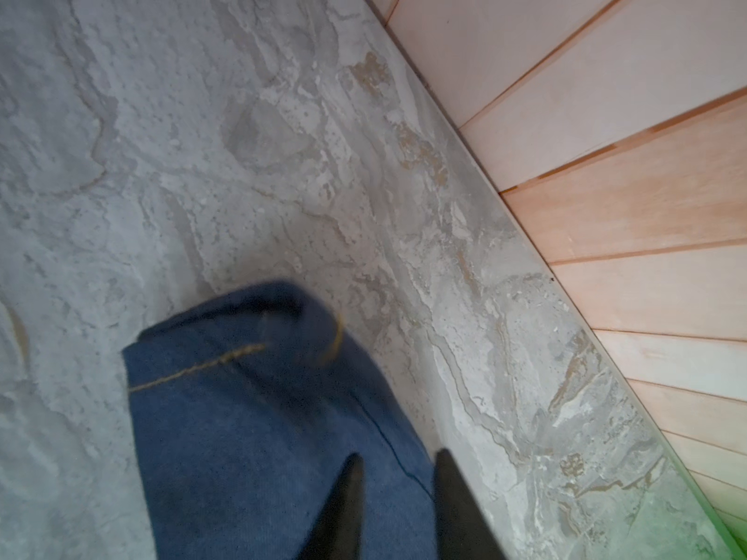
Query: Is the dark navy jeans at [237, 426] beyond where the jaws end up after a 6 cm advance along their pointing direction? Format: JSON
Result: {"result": false}
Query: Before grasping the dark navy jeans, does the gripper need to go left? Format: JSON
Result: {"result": true}
